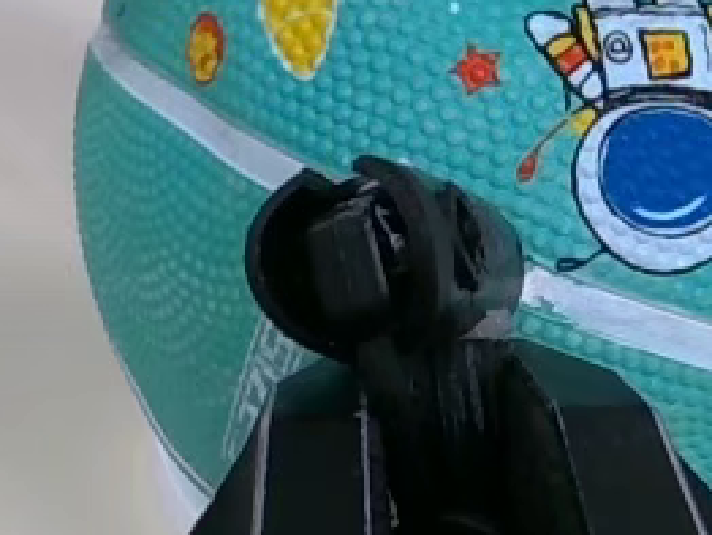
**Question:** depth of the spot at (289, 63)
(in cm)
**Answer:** Estimated at 12.6 centimetres.

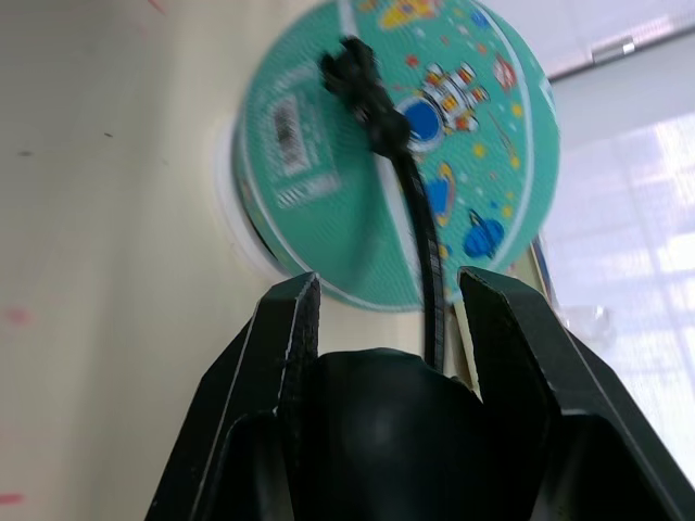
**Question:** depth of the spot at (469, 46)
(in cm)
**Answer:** Estimated at 17.0 centimetres.

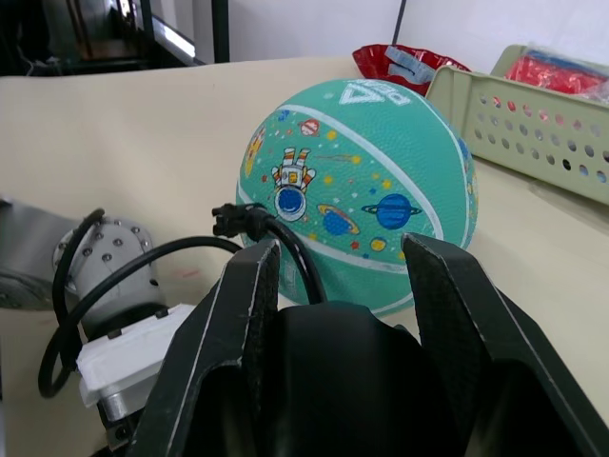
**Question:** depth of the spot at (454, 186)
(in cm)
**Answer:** Estimated at 21.3 centimetres.

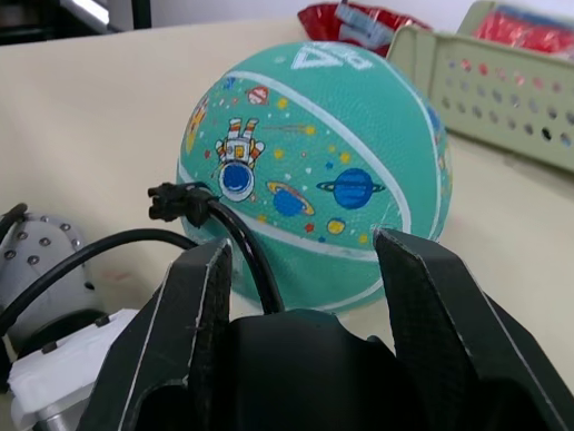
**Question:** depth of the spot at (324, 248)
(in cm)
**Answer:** Estimated at 21.5 centimetres.

